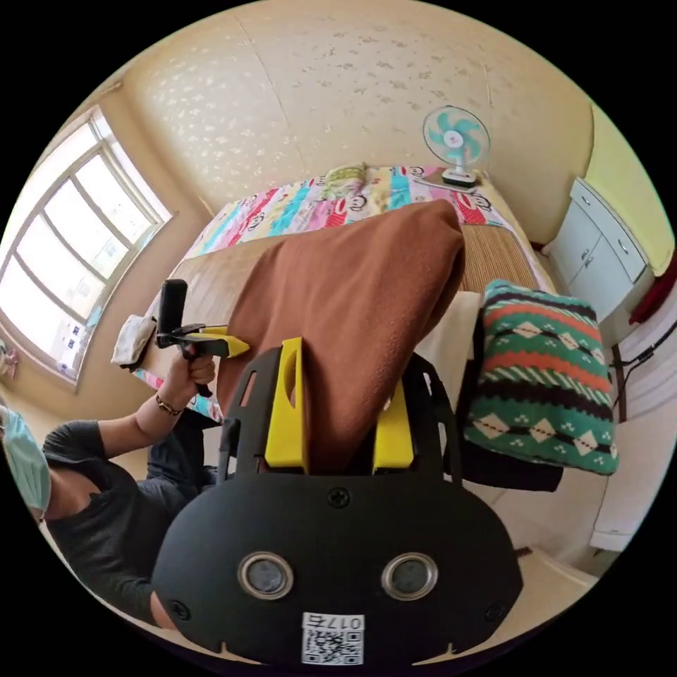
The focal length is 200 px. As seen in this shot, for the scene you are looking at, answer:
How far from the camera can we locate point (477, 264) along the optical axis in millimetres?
474

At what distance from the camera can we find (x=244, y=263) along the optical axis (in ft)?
2.751

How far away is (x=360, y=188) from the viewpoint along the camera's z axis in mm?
865

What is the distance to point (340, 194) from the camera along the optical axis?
2.876 ft

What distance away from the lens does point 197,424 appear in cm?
63.3

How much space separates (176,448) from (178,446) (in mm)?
13

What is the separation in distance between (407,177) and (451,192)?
0.315 m

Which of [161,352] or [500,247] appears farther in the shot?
[161,352]

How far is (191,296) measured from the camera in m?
0.875

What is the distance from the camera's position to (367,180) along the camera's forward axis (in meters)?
0.897

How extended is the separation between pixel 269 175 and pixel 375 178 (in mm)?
911

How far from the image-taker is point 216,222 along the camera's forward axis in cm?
132.6

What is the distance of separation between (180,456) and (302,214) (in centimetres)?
123.7

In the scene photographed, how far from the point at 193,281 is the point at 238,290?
1.629 feet

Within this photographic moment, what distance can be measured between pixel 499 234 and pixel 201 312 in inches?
50.00

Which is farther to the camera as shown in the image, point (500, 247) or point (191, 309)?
point (191, 309)

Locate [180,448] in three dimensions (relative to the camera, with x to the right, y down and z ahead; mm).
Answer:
(-572, 375, 517)

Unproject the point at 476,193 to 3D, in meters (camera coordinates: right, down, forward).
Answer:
(0.653, -0.715, 0.615)

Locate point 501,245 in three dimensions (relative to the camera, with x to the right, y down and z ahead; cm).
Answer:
(55.4, -34.0, 47.4)

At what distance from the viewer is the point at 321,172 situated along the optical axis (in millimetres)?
1098
